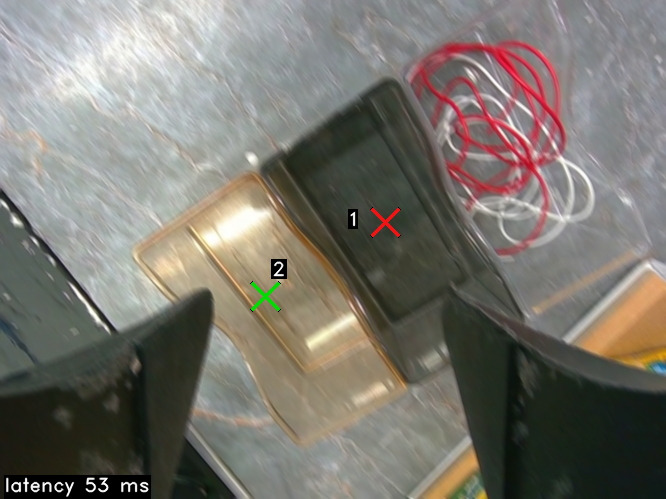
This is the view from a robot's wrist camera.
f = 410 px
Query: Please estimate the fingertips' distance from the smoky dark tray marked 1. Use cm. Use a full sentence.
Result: Right now, the smoky dark tray marked 1 is 14.2 centimetres from the gripper tips.
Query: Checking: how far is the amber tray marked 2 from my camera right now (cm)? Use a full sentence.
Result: From the viewpoint of this photo, the amber tray marked 2 is 29.3 centimetres away.
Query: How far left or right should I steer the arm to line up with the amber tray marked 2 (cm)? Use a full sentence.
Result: Lining my fingers up with the amber tray marked 2 takes a sideways move of 4.4 centimetres left.
